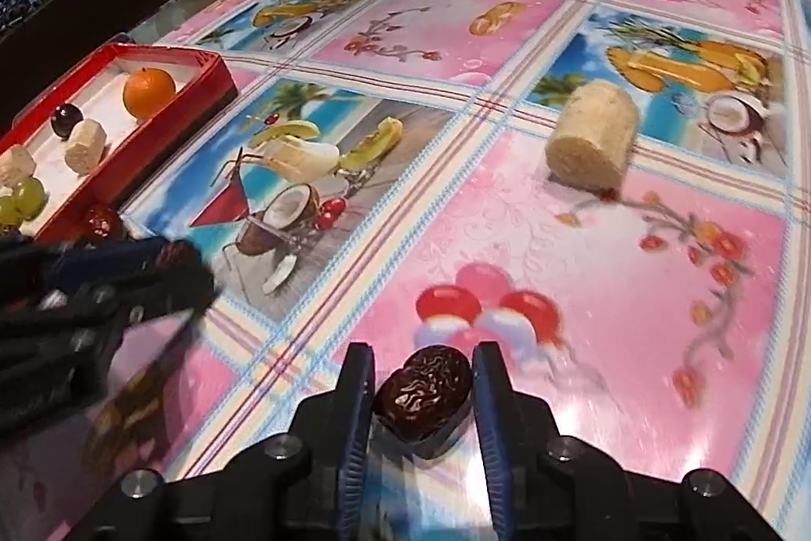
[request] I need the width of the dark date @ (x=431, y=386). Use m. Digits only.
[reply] 0.017
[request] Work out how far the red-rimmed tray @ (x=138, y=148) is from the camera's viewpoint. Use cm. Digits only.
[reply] 21.9
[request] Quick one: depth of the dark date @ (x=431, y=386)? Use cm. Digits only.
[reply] 11.2
